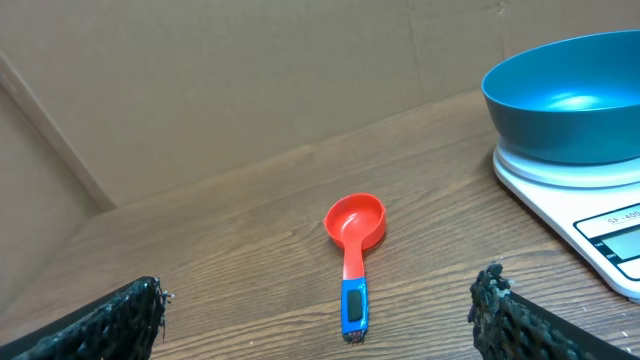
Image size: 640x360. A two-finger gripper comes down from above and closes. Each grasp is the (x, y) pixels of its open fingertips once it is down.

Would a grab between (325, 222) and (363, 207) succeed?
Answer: No

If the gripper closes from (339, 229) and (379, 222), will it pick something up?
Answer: No

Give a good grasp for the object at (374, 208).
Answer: [[336, 270], [381, 257]]

